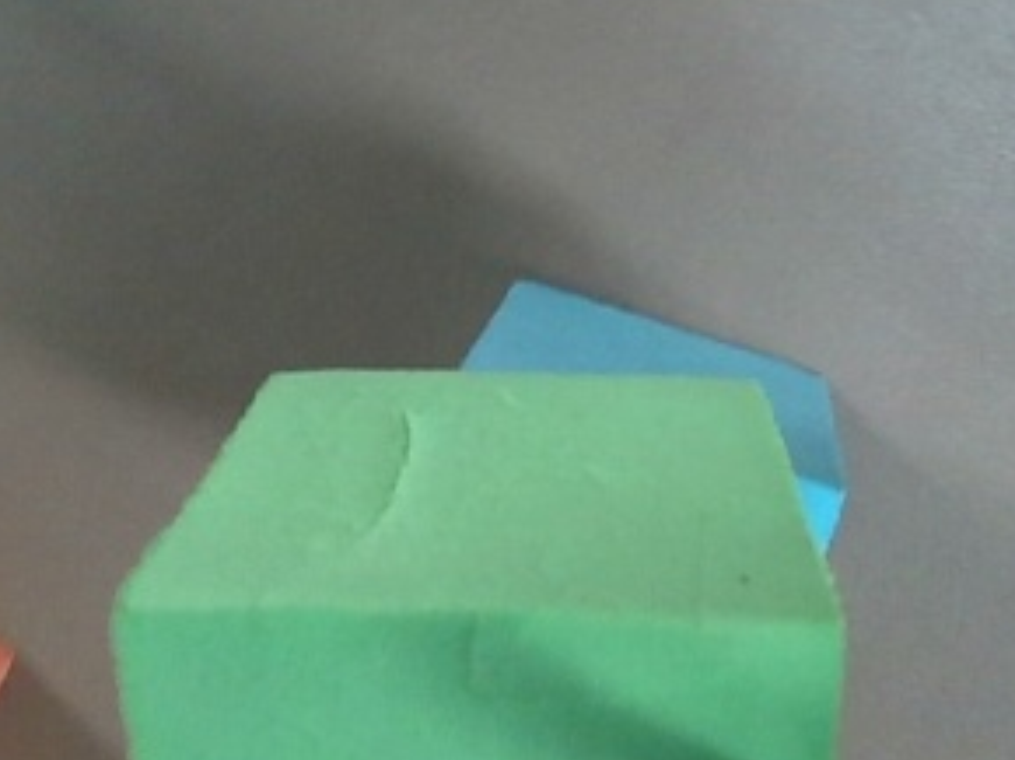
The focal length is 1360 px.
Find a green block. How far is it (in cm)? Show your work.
Location: (484, 646)
Opposite edges: (131, 751), (831, 751)
Span in the image = 831 - 131 = 700 px
Actual span ~ 5.8 cm
Depth = focal length * actual span / span in the image = 1360 * 5.8 / 700 = 11.3 cm
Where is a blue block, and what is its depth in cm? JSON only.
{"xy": [547, 330], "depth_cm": 23.5}
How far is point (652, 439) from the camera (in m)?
0.143
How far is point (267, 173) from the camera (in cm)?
25.6
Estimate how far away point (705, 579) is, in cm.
11.4
